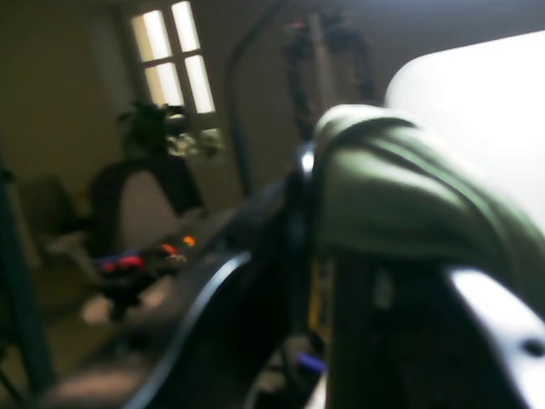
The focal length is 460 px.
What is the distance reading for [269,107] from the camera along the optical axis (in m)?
3.728

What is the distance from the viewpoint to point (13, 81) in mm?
5096

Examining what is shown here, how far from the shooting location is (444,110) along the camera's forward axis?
575 mm

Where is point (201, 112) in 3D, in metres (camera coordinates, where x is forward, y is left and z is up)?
(4.310, 0.617, 0.833)

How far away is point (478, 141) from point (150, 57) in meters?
4.255

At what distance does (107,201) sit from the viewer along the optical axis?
8.343 ft

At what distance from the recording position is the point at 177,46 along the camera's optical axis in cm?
425.3

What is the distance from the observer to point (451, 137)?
57.8cm

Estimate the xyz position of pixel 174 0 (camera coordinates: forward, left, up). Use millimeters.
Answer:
(4132, 824, 1767)

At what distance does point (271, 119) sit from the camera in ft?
12.278

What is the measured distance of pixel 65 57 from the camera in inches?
186.95

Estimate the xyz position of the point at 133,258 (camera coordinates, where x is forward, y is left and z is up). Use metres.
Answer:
(1.302, 0.364, -0.144)

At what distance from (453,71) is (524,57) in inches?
3.32

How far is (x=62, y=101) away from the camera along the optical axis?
4900 millimetres
